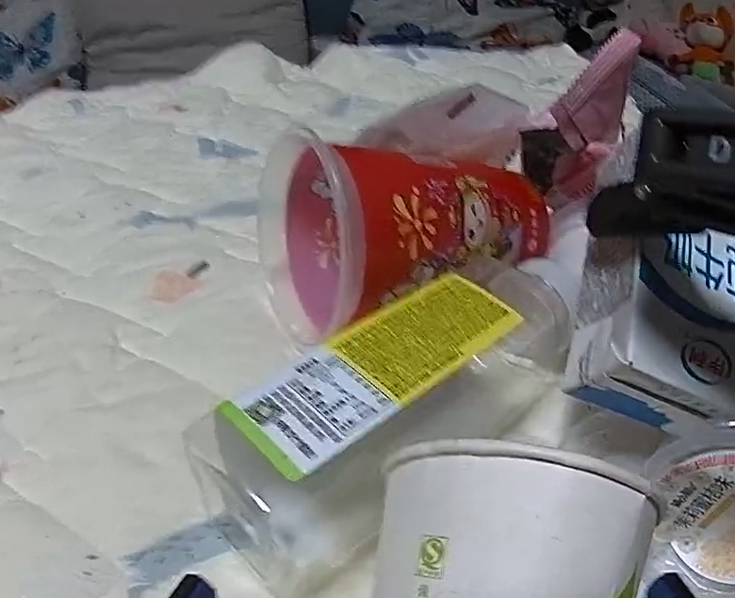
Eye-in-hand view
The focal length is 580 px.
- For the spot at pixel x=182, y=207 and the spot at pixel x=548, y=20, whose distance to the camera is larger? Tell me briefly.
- I think the spot at pixel x=548, y=20.
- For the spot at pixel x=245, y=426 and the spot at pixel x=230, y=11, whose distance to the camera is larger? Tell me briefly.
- I think the spot at pixel x=230, y=11.
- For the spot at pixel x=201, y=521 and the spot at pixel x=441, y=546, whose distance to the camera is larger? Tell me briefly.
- I think the spot at pixel x=201, y=521.
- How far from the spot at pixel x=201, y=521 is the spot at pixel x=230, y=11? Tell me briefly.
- That's roughly 1.446 m.
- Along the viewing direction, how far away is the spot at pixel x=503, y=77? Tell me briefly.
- Approximately 0.554 m.
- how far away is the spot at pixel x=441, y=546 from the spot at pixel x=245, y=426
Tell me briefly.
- Around 0.061 m, point to point.
